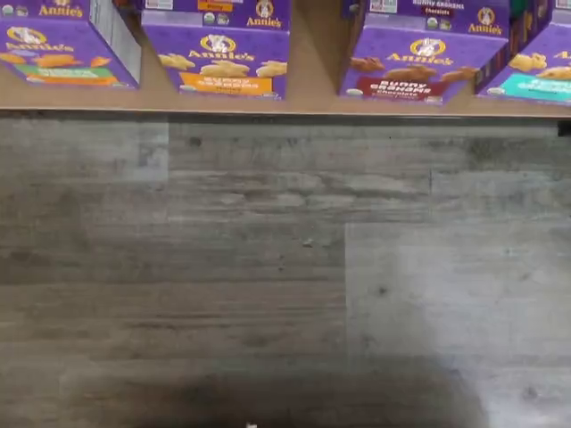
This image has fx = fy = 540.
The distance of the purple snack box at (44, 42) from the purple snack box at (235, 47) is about 19.1 centimetres.
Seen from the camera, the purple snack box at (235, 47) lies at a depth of 53.2 centimetres.
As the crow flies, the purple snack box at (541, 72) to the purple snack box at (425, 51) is 17.2 centimetres.
